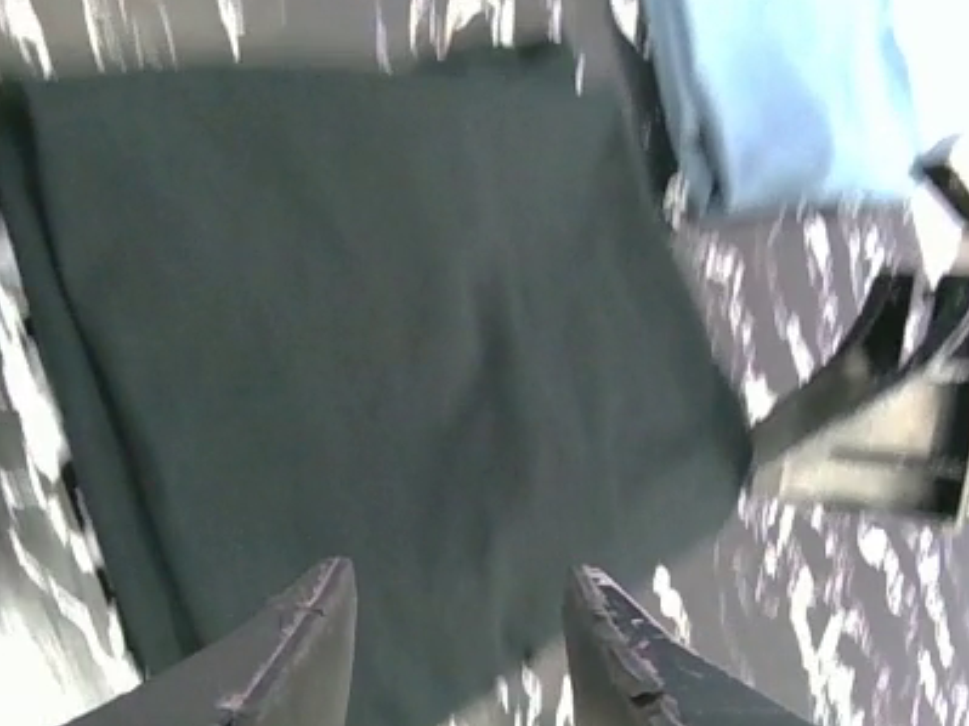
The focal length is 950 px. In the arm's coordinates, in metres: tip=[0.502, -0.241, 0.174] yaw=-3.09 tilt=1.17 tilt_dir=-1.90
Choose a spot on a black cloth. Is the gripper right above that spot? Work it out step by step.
Black cloth: at (372, 316)
Going straight down, the gripper lands at: (86, 602)
Gap right in the picture ≈ 0.078 m
Gap up in the picture ≈ 0.096 m
Picture right, in the arm's axes = (cos(yaw), sin(yaw)) = (cos(-3.09), sin(-3.09)) = (-0.999, -0.052)
Picture up, in the arm's axes = (-sin(yaw), cos(yaw)) = (0.052, -0.999)
Move = gap right * picture right + gap up * picture up = 0.078 * (-0.999, -0.052) + 0.096 * (0.052, -0.999) = (-0.073, -0.100) m
New position = tip + move = (0.502, -0.241) + (-0.073, -0.100) = (0.429, -0.341) m
Length of the move = sqrt((-0.073)^2 + (-0.100)^2) = 0.124 m
Lined up (within 0.02 m)? 0.124 >= 0.02, so no
